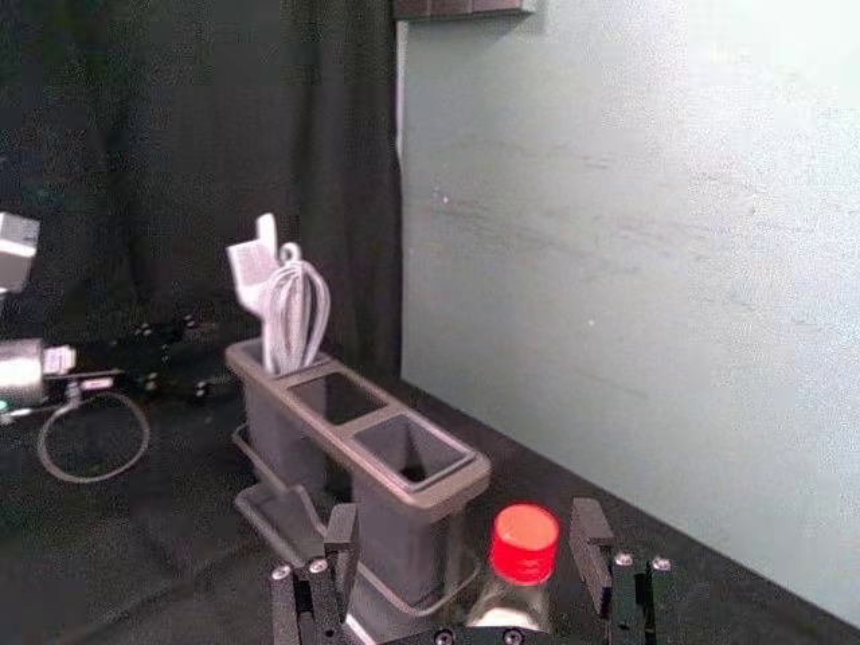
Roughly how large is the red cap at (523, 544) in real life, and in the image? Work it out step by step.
Real size ≈ 3.7 cm
Opposite edges: (518, 584), (530, 504)
Size in the image = √((530 - 518)² + (584 - 504)²) = 81 px
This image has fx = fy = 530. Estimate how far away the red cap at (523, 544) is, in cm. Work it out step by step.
Distance from the camera = focal length · real size / size in the image = 530 · 3.7 / 81 = 24.2 cm
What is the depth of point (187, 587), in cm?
40.5
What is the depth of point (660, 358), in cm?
76.8
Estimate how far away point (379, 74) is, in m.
0.95
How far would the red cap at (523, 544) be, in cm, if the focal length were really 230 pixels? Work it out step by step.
Distance from the camera = focal length · real size / size in the image = 230 · 3.7 / 81 = 10.5 cm
